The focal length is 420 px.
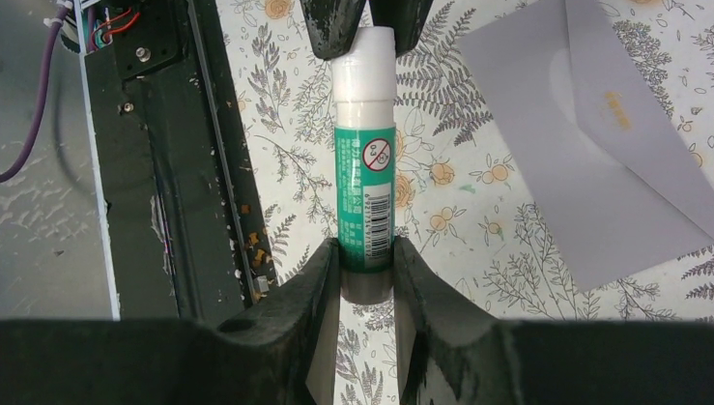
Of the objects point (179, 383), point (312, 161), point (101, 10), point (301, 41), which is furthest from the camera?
point (101, 10)

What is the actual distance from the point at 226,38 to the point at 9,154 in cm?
26.7

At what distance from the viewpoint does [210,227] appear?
0.371m

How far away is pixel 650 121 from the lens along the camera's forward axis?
29.5cm

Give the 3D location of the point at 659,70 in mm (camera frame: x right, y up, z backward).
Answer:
(225, 99, -300)

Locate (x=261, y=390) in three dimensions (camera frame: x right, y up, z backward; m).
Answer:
(-0.012, -0.023, -0.053)

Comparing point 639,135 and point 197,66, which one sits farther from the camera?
point 197,66

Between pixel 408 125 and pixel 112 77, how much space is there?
308 mm

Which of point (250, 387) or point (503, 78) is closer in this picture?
point (250, 387)

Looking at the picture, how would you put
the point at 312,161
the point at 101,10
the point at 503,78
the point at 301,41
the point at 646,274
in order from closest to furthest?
the point at 646,274, the point at 503,78, the point at 312,161, the point at 301,41, the point at 101,10

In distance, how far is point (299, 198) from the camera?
1.166 ft

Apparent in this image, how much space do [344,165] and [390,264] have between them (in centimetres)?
3.7

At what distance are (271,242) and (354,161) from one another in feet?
0.803

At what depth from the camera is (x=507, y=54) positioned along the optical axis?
33.0 cm

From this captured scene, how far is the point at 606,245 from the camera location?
0.289m

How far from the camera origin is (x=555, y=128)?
1.021ft

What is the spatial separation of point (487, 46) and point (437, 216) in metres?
0.146

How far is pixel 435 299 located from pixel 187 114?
1.216 feet

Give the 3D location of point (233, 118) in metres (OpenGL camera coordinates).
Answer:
(-0.115, 0.078, -0.389)

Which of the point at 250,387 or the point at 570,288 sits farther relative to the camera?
the point at 570,288

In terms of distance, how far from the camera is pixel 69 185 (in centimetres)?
41.8

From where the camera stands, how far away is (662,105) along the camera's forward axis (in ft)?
0.969

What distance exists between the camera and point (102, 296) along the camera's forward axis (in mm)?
386
